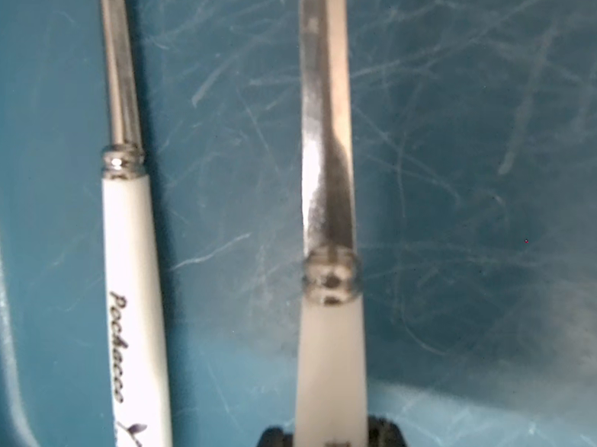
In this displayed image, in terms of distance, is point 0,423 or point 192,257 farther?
point 0,423

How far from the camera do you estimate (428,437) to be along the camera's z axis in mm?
117

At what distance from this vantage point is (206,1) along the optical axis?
0.098 m

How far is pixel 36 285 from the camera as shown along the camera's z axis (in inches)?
5.15

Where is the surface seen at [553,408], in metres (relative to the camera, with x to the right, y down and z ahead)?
(0.054, 0.035, 0.108)

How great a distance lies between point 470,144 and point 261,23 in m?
0.045

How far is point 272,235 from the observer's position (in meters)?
0.111

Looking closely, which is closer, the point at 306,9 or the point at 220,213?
the point at 306,9

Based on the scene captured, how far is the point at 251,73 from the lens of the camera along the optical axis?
0.329 ft

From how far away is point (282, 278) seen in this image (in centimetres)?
11.3

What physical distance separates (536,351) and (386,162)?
0.048m

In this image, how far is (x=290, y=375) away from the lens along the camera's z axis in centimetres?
12.1

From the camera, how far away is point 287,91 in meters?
0.100

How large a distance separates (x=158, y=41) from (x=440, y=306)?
0.076 m

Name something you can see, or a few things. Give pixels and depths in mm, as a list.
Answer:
- matching spoon [322,35]: 82 mm
- white-handled fork [122,72]: 105 mm

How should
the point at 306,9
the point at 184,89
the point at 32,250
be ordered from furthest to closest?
the point at 32,250
the point at 184,89
the point at 306,9

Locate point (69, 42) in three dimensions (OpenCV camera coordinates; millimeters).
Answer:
(-48, -36, 108)

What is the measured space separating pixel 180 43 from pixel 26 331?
81 mm
